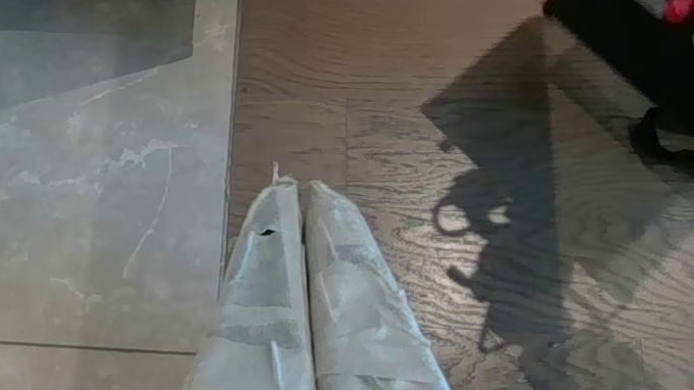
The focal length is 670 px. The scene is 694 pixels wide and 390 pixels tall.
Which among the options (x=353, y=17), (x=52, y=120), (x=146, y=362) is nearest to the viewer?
(x=146, y=362)

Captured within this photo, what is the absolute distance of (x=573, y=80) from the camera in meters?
0.828

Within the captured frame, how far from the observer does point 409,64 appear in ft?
2.650

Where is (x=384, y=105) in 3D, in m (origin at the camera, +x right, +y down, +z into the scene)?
(0.039, -0.101, 0.785)

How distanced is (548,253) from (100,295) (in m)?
0.479

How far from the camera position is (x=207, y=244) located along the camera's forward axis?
69.9 cm

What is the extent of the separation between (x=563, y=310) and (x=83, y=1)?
2.137 ft

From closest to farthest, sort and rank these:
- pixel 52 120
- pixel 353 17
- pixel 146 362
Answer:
pixel 146 362, pixel 52 120, pixel 353 17

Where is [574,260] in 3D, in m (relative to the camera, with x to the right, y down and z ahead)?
(0.238, 0.072, 0.752)

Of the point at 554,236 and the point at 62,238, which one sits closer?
the point at 62,238

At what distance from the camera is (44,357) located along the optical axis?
63.1 cm

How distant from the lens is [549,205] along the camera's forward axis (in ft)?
2.528

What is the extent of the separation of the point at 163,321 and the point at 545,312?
0.399 metres

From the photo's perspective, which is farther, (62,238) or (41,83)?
(41,83)

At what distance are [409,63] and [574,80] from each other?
0.191m

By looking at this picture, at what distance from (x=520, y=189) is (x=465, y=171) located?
63 millimetres

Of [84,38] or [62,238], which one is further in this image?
[84,38]

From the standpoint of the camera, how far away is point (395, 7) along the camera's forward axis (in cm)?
83.1

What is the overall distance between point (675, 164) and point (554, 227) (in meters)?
0.160

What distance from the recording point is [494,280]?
73.3 centimetres

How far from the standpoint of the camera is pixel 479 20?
83.9cm

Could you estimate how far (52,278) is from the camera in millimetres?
660

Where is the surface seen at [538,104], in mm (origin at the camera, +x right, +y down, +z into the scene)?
(212, -101, 812)
